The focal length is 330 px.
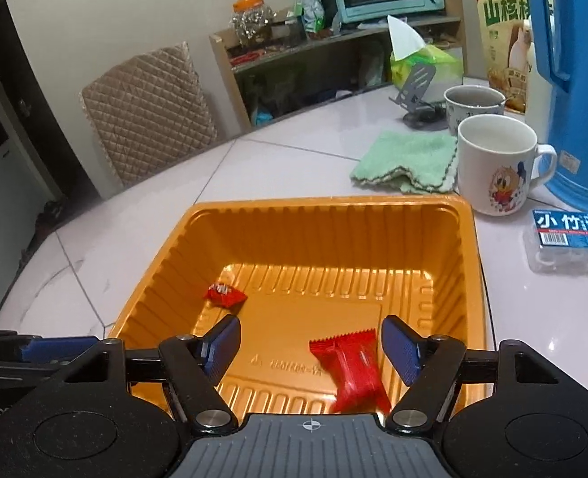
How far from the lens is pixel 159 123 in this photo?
3.507ft

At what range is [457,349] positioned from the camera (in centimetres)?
8.3

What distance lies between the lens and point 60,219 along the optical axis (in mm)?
2405

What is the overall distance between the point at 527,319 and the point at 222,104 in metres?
1.364

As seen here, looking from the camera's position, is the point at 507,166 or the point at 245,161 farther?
the point at 245,161

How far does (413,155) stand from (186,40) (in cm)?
114.8

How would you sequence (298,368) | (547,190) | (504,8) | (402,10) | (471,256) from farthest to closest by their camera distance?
(402,10) > (504,8) > (547,190) > (298,368) > (471,256)

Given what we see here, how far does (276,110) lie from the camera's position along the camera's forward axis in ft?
4.198

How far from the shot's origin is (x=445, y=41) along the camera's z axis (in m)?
1.017

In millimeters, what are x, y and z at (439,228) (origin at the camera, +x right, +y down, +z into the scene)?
(118, -8, 255)

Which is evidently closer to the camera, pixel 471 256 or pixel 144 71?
pixel 471 256

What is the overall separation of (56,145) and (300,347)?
3.200 metres

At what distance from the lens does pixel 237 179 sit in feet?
1.623

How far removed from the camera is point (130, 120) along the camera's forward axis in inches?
40.65

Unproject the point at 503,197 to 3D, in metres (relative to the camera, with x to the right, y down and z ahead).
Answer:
(0.200, -0.041, 0.275)

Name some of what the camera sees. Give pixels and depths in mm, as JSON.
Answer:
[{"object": "orange plastic tray", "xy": [164, 254], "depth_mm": 299}, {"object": "small crumpled red candy", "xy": [224, 293], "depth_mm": 306}, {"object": "larger red snack packet", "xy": [354, 368], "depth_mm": 206}, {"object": "tissue pack", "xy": [567, 236], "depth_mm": 224}]

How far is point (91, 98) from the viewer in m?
0.943

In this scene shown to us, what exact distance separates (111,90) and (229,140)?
699mm
